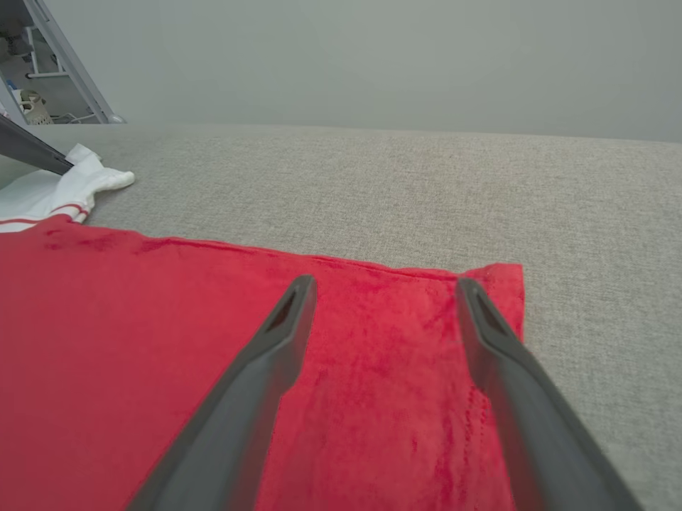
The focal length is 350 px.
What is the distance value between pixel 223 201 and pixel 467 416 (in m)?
0.203

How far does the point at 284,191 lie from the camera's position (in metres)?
0.250

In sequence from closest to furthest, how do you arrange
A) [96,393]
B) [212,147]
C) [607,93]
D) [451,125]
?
[96,393] → [212,147] → [607,93] → [451,125]

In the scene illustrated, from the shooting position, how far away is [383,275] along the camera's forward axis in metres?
0.177

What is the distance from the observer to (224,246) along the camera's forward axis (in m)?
0.212

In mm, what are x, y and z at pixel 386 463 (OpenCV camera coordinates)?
(16, 74, 122)

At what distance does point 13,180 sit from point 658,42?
673 millimetres

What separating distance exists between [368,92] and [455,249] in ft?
1.320

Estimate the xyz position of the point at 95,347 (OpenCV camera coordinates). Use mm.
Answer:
(-121, 46, 181)

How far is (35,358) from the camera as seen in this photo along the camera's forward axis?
0.602ft

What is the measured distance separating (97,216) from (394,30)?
1.309 feet

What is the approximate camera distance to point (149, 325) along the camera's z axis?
183 mm

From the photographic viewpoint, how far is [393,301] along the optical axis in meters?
0.166

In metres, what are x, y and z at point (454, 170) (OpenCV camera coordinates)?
(0.081, -0.061, 0.246)

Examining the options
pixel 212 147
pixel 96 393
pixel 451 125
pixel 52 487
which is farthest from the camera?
pixel 451 125

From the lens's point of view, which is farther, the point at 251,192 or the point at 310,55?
the point at 310,55

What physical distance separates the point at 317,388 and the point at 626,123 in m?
0.524

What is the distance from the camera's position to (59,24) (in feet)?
2.045

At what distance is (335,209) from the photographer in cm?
22.7

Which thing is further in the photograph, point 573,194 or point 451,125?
point 451,125

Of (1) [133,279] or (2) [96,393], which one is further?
(1) [133,279]

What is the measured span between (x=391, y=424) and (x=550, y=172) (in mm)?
202

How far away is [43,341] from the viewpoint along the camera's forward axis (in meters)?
0.189
